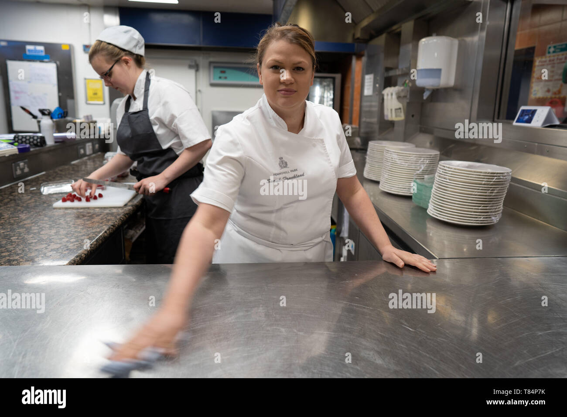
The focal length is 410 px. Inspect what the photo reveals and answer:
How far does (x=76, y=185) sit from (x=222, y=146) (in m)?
1.30

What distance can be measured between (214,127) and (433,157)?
3429 millimetres

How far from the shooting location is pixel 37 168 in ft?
9.09

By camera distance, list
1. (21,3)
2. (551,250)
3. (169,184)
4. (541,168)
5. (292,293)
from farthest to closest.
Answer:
1. (21,3)
2. (169,184)
3. (541,168)
4. (551,250)
5. (292,293)

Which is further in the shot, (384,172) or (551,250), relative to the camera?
(384,172)

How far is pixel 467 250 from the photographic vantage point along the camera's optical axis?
145 centimetres

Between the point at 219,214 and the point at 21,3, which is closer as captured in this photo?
the point at 219,214

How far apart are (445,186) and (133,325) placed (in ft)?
4.57

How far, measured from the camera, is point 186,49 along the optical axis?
4848mm

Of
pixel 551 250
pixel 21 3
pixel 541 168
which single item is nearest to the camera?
pixel 551 250

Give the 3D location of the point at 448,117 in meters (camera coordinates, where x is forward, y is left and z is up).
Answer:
(2.63, -1.07, 0.59)

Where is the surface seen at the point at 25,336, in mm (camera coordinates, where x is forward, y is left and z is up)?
(761, 484, -240)

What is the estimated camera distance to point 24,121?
469 cm

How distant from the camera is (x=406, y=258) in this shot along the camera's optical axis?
1182 millimetres

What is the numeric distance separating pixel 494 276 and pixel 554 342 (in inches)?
13.1

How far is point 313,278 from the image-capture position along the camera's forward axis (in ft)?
3.46

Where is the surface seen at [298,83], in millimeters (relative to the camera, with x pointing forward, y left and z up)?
(1175, -45, 363)

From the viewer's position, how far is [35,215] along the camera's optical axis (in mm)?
1846

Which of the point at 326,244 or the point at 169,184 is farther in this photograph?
the point at 169,184

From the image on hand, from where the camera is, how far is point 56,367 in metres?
0.67

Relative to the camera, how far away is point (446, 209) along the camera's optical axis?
68.4 inches

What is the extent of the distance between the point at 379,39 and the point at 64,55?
11.6 feet

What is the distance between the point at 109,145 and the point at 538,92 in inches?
144
